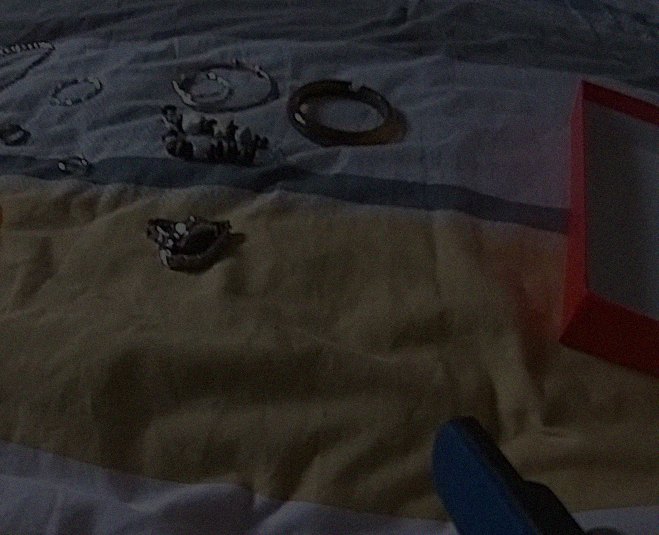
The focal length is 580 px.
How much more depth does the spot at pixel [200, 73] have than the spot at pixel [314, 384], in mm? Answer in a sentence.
The depth of the spot at pixel [200, 73] minus the depth of the spot at pixel [314, 384] comes out to 182 mm.
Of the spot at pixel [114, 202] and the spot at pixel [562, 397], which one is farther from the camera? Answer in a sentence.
Comparing the spot at pixel [114, 202] and the spot at pixel [562, 397], the more distant object is the spot at pixel [114, 202].
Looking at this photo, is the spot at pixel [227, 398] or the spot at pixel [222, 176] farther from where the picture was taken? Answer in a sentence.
Of the spot at pixel [227, 398] and the spot at pixel [222, 176], the one sitting further away is the spot at pixel [222, 176].
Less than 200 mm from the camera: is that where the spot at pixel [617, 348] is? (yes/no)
no
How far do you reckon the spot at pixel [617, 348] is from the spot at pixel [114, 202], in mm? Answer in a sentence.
A string stretched from the spot at pixel [617, 348] to the spot at pixel [114, 202] would measure 277 mm.
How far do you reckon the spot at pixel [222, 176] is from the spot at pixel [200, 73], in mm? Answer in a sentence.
Measured in 3D, the distance from the spot at pixel [222, 176] to the spot at pixel [200, 73] is 135 mm.
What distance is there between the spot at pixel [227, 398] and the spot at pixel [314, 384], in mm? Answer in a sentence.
The Euclidean distance from the spot at pixel [227, 398] to the spot at pixel [314, 384] measures 36 mm.
